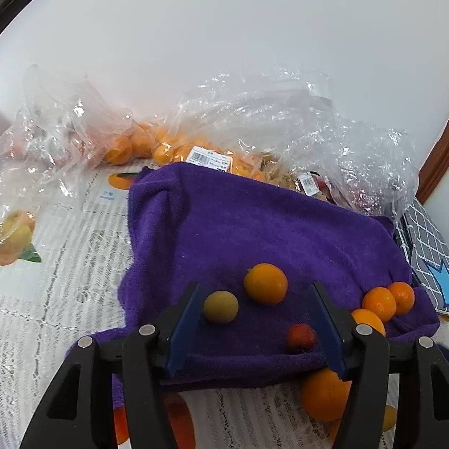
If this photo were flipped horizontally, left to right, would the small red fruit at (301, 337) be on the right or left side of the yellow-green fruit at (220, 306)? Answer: Left
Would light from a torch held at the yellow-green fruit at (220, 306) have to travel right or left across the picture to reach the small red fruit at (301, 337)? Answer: Right
